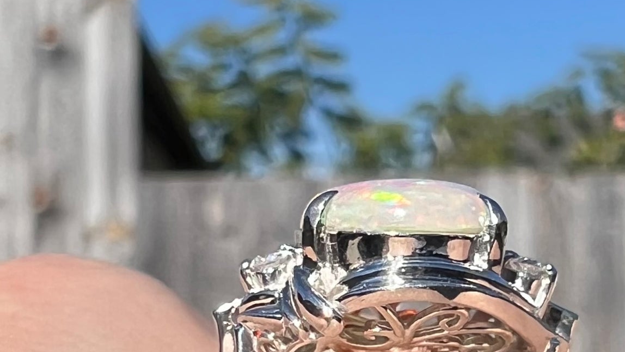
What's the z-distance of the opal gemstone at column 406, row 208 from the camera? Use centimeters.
7.9 centimeters.

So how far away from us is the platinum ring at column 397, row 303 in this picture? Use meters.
0.077 meters.

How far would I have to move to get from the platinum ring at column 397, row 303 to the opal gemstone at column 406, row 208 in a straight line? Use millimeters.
6 millimeters.

